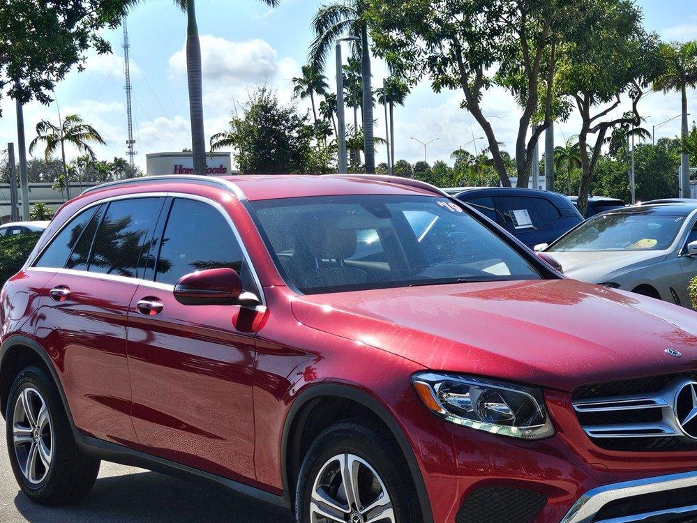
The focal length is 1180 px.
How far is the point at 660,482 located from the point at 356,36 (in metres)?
31.1

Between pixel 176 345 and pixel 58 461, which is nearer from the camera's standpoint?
pixel 176 345

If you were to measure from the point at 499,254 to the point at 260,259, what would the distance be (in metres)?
1.30

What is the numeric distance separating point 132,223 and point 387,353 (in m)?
2.30

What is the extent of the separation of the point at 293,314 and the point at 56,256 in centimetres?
244

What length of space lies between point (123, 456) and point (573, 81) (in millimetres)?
33281

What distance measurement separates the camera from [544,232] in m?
16.3

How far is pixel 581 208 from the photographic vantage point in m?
29.8

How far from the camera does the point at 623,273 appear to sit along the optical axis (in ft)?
39.3

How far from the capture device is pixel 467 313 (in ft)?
15.1

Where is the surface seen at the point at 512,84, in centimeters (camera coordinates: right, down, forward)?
(436, -471, 3138)

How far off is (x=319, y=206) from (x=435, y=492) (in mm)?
1875

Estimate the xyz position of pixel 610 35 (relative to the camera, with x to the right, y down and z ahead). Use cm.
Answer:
(642, -552, 2883)

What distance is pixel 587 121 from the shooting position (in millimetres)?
40049

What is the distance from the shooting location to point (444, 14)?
26.9 metres

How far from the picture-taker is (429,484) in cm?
405

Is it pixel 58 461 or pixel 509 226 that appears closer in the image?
pixel 58 461

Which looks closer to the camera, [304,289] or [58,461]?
[304,289]

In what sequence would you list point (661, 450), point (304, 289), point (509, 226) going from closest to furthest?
1. point (661, 450)
2. point (304, 289)
3. point (509, 226)

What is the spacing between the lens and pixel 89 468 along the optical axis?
650cm

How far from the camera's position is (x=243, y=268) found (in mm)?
5207

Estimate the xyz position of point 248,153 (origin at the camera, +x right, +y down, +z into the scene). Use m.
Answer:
(-3.42, -3.70, 40.64)

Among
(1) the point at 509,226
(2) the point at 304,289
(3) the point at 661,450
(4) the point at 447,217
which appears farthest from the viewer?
(1) the point at 509,226
